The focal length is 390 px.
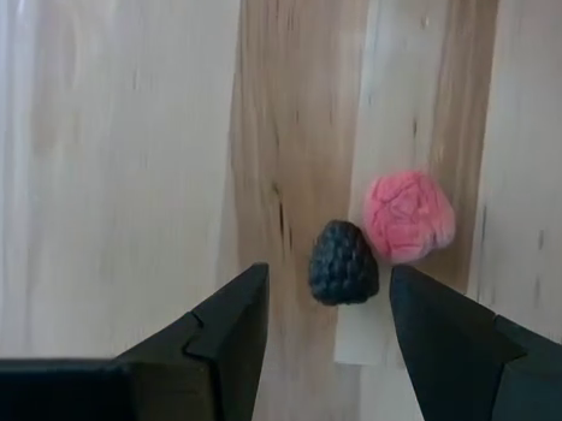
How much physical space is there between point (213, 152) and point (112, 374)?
10.8cm

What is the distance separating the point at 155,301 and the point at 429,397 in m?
0.097

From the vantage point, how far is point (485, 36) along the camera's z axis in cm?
12.8

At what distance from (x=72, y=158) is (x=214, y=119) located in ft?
0.172

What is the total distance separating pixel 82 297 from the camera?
0.143 m

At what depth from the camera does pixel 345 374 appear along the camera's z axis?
0.136m

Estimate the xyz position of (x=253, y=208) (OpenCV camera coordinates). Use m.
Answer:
(-0.009, -0.001, 0.136)

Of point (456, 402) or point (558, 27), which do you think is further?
point (558, 27)

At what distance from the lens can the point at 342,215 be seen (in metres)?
0.134

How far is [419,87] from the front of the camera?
0.428 feet

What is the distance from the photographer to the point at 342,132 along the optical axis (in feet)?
0.436

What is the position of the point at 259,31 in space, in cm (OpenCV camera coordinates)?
(-0.7, -6.1, 13.4)

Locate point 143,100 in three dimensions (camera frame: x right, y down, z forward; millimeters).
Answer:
(-47, -38, 139)

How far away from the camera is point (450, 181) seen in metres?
0.131

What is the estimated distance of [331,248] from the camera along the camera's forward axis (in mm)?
122

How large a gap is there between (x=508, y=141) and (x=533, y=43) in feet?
0.110

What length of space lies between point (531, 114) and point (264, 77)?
9.2 cm

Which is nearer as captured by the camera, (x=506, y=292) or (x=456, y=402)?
(x=456, y=402)

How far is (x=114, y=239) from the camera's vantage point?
0.141 m
